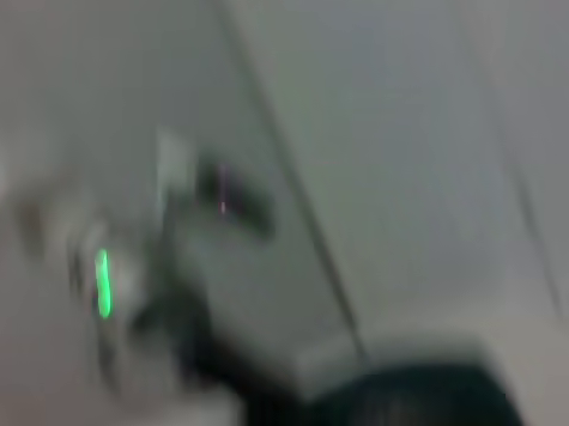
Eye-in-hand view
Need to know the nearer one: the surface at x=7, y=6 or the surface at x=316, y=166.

The surface at x=316, y=166.

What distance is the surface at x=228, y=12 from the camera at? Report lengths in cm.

Looks like 103.7 cm.

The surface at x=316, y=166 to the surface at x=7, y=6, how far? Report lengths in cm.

My estimate is 59.4 cm.

